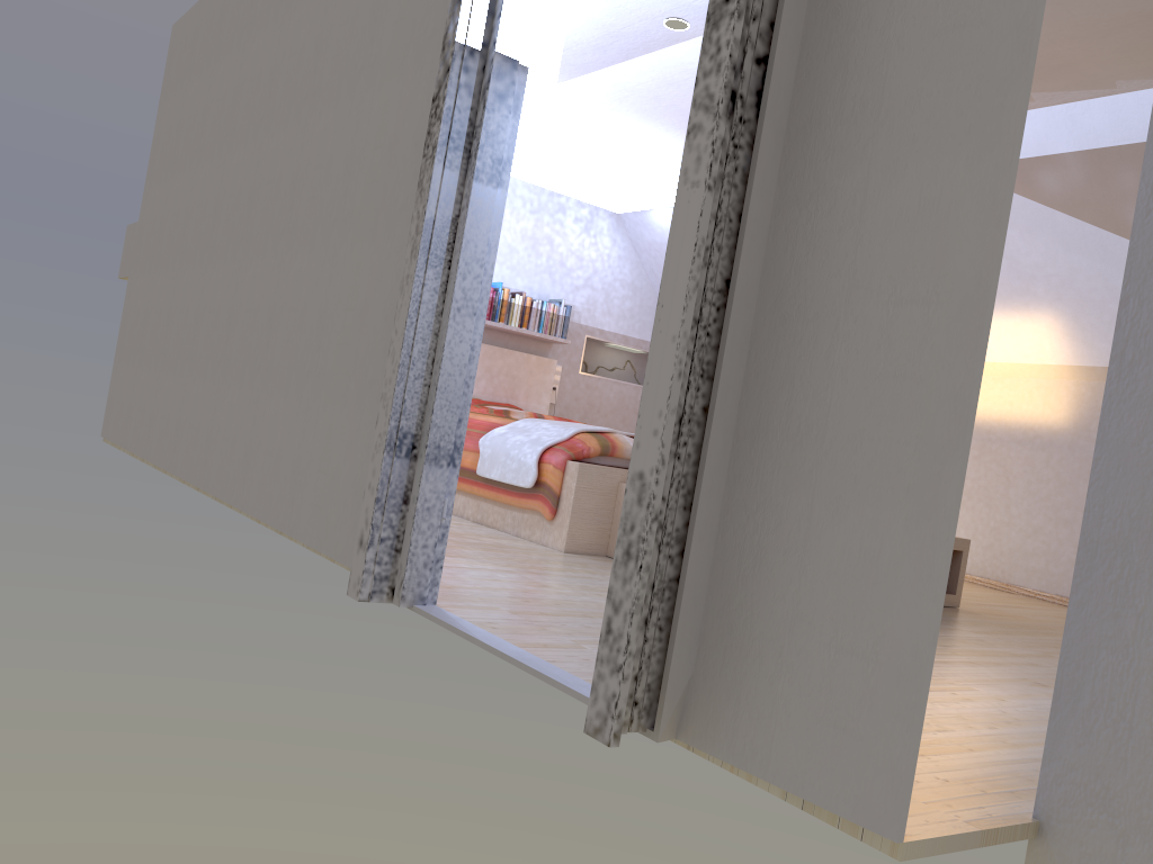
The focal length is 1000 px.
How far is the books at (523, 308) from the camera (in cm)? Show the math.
Edge pixels: (524, 293), (518, 328)
Actual size ≈ 25.6 cm
Apparent size = √((524 - 518)² + (328 - 293)²) = 36 px
Depth = focal length · actual size / apparent size = 1000 · 25.6 / 36 = 711.1 cm
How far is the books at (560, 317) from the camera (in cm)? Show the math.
Edge pixels: (561, 300), (554, 336)
Actual size ≈ 27.1 cm
Apparent size = √((561 - 554)² + (336 - 300)²) = 37 px
Depth = focal length · actual size / apparent size = 1000 · 27.1 / 37 = 732.4 cm
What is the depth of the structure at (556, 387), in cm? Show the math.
Edge pixels: (559, 365), (552, 406)
Actual size ≈ 31.1 cm
Apparent size = √((559 - 552)² + (406 - 365)²) = 42 px
Depth = focal length · actual size / apparent size = 1000 · 31.1 / 42 = 740.5 cm
